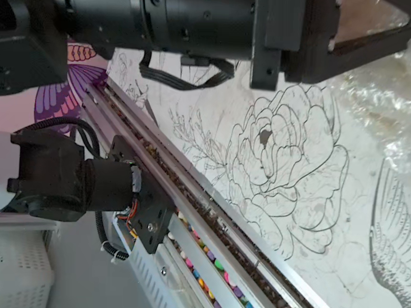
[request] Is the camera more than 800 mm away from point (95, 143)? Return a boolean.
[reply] False
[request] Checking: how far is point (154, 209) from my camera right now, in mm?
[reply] Point (154, 209) sits about 409 mm away.
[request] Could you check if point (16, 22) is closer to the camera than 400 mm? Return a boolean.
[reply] True
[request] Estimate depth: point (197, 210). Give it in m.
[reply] 0.369 m, roughly.
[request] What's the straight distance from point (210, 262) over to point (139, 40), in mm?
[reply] 216 mm
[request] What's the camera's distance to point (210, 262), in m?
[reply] Looks like 0.325 m.
